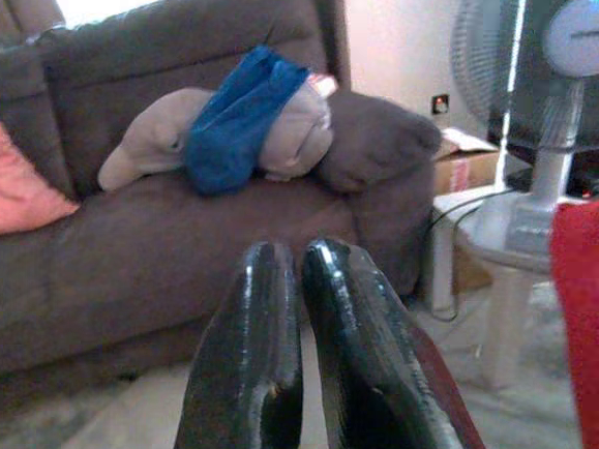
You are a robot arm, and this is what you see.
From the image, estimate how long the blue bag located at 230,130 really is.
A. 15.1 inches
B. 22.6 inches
A
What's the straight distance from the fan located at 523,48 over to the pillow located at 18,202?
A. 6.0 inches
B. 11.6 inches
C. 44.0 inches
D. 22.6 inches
C
